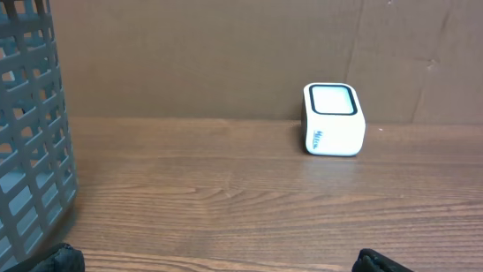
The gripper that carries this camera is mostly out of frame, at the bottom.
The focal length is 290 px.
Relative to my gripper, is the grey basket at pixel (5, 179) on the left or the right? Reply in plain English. Left, I think.
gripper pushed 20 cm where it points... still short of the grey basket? no
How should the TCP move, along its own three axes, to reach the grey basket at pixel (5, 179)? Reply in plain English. You'd move 17.4 cm left, 4.7 cm down and 13.4 cm forward.
